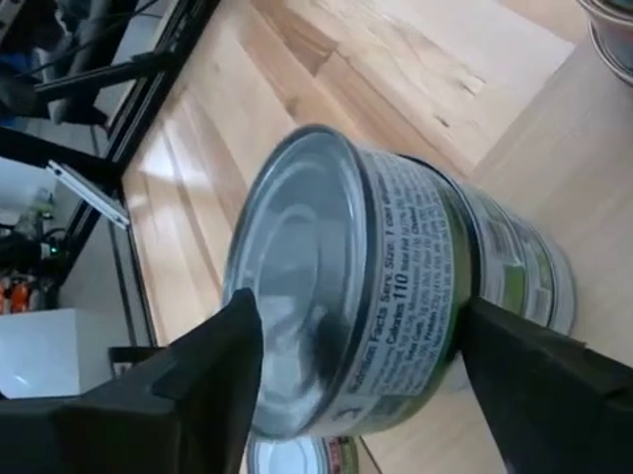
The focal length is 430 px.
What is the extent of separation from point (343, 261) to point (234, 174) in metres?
0.399

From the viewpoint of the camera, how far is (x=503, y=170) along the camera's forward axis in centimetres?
20.5

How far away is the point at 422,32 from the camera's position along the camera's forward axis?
0.328 meters

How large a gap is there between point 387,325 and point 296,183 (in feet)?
0.162

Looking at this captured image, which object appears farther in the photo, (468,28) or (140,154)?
(140,154)

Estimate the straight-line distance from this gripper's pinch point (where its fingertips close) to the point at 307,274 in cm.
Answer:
1.7

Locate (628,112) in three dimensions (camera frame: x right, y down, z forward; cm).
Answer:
(12.7, -5.1, 17.1)

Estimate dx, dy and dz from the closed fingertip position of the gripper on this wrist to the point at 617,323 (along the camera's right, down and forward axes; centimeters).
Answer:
(10.2, 1.4, 5.0)

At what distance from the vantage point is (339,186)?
0.342ft

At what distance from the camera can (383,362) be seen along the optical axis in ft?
0.316

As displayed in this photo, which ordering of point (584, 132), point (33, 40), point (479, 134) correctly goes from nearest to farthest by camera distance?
point (584, 132)
point (479, 134)
point (33, 40)

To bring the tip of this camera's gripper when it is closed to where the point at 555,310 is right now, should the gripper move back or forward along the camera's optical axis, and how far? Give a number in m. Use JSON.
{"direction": "forward", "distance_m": 0.047}

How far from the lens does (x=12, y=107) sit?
29.0 cm

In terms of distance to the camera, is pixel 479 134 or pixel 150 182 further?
pixel 150 182

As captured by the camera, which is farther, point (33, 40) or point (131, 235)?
point (131, 235)

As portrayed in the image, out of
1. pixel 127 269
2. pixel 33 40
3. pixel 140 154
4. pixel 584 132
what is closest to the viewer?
pixel 584 132

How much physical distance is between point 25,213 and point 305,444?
453.7cm

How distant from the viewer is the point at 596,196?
0.173 metres

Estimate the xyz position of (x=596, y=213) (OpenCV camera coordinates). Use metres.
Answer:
(0.114, -0.009, 0.171)

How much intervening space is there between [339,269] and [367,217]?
14mm

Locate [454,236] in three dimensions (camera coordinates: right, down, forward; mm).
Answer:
(34, 0, 106)

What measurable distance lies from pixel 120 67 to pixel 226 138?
0.245m

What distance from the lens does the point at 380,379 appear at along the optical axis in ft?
0.322

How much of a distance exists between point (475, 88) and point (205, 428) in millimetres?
281

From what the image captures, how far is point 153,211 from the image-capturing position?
0.611 m

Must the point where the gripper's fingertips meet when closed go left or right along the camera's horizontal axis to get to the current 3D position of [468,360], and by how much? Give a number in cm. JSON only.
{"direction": "right", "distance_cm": 2.4}

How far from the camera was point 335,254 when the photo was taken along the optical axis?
0.102m
